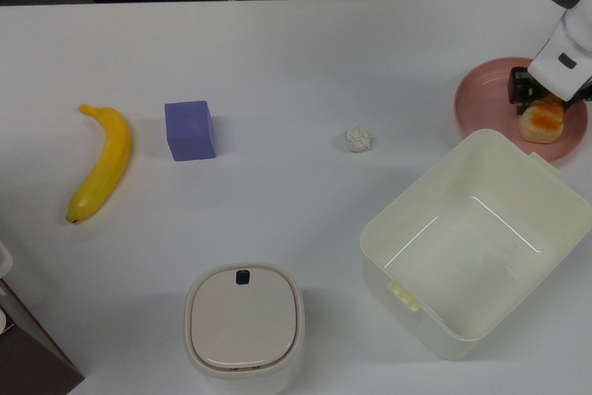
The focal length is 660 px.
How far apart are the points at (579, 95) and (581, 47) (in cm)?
16.5
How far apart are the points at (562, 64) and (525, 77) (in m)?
0.11
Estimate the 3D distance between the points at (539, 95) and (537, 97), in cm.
0.7
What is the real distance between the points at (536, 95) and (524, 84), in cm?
3.6
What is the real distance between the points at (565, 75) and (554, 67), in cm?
1.6
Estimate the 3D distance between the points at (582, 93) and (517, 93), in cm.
10.4
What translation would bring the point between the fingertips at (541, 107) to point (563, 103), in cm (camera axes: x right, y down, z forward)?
3.2, -0.4, -0.6
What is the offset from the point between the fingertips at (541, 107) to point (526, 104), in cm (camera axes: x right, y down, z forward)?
-3.2, 0.3, -3.6
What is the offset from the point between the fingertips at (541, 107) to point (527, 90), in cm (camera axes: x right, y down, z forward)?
-3.3, -1.5, -4.5
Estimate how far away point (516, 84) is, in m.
0.90
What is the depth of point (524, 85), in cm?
90.5
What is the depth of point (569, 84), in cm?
78.1
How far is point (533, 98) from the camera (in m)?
0.93
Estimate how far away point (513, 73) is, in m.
0.90
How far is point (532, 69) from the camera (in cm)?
79.5
